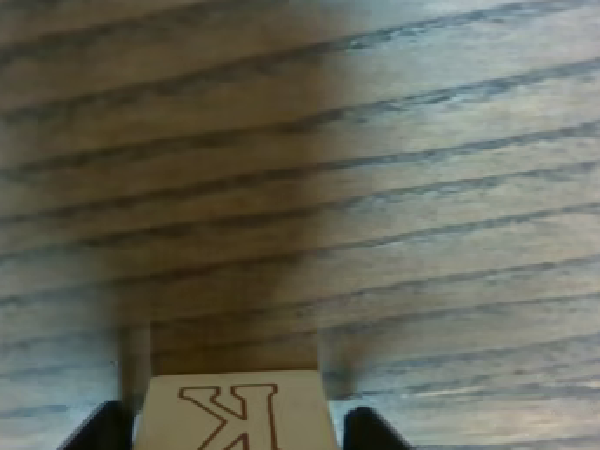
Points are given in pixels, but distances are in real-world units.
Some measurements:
Straight-line distance, the spot at <270, 178> to the spot at <498, 82>? Tell me briefly. Around 0.038 m, point to point.
How far into the scene is the spot at <338, 105>, counting from the camera? Tell me briefly. Maybe 0.088 m.
Find the depth of the spot at <49, 110>. Tell me briefly. Looks like 0.083 m.
Camera distance of the spot at <138, 18>? Tell me briefly. That's 0.080 m.
